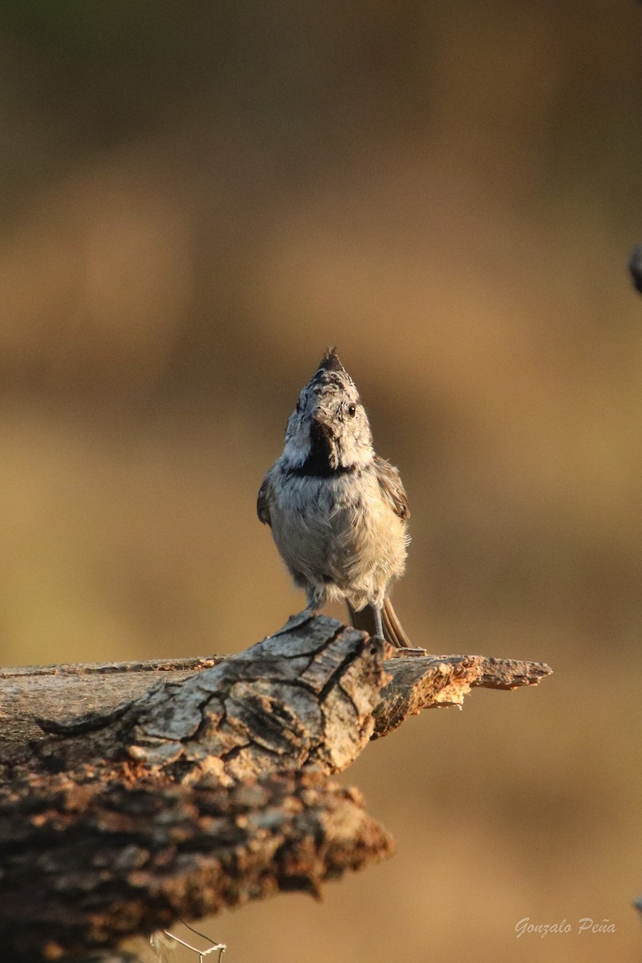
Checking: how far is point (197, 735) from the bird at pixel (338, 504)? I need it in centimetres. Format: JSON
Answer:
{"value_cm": 19.5}
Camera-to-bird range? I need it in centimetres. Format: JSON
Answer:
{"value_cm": 53.5}
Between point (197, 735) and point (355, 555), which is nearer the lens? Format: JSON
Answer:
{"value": "point (197, 735)"}
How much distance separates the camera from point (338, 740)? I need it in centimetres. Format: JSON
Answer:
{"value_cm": 35.2}
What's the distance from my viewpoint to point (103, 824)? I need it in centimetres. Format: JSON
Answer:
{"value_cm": 30.9}
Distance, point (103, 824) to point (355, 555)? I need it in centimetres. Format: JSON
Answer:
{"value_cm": 24.2}
